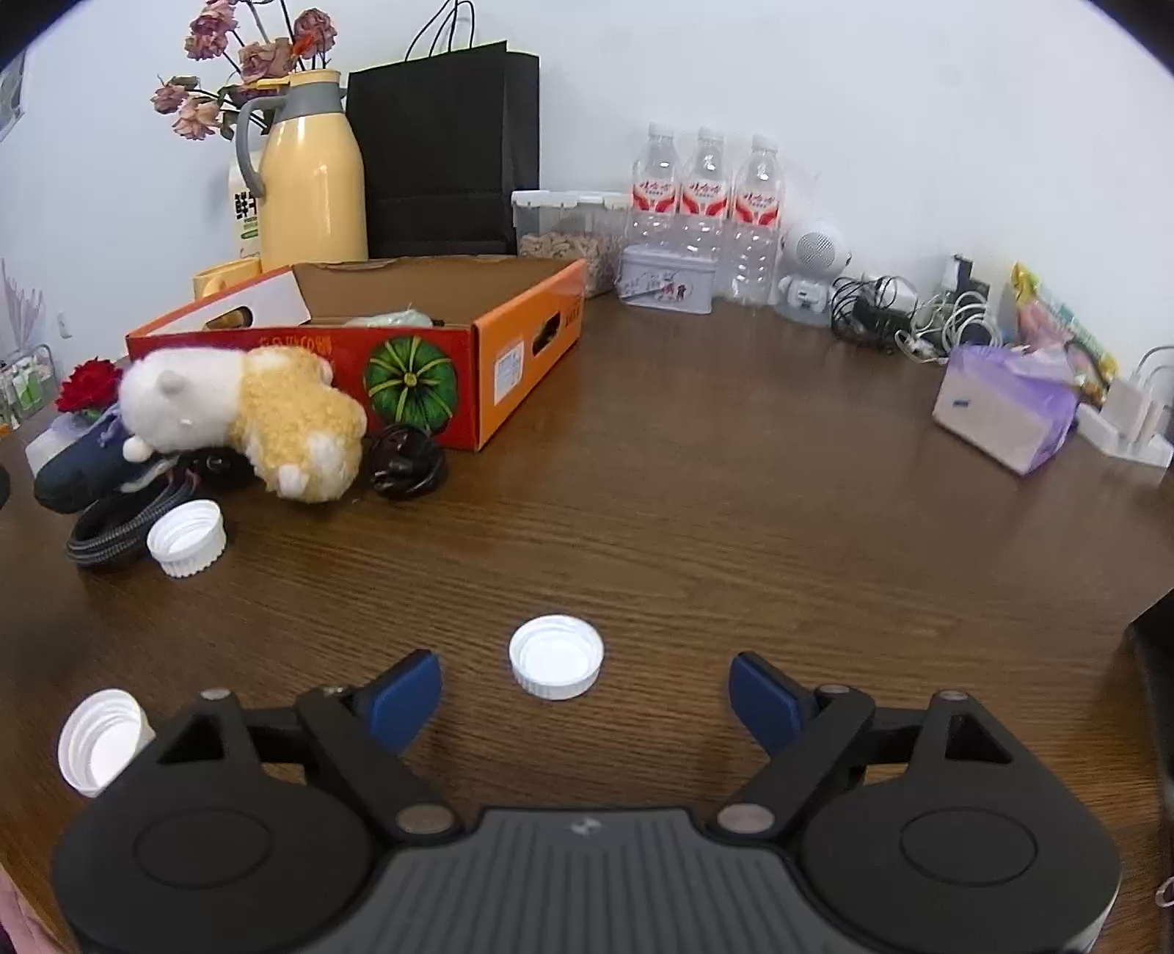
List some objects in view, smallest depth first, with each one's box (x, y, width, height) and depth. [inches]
- white bottle cap: [508, 615, 96, 85]; 6.7 in
- white bottle cap: [147, 500, 80, 78]; 7.8 in
- plush toy: [120, 346, 247, 156]; 8.4 in
- orange cardboard box: [126, 256, 460, 194]; 11.0 in
- purple tissue pack: [933, 346, 146, 129]; 12.0 in
- yellow thermos jug: [235, 69, 133, 202]; 18.3 in
- black paper bag: [346, 42, 193, 216]; 20.6 in
- clear plastic container: [512, 190, 118, 106]; 21.0 in
- small white box: [616, 245, 100, 69]; 21.7 in
- clear plastic bottle: [678, 127, 52, 132]; 22.2 in
- clear plastic bottle: [629, 123, 52, 124]; 22.2 in
- clear plastic bottle: [718, 136, 65, 169]; 23.5 in

